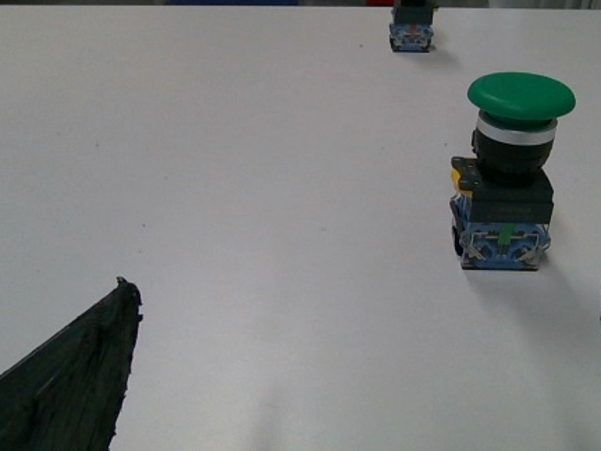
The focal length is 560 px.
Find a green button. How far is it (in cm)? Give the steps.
Pixel: (515, 99)
Edges: (469, 98), (573, 98)
Apparent span = 573 − 469 = 104 px
Real span ≈ 3.7 cm
Depth = focal length × real span ÷ apparent span = 560 × 3.7 ÷ 104 = 19.9 cm
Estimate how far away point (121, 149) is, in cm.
33.7
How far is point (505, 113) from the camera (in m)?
0.20
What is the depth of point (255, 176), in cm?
31.0
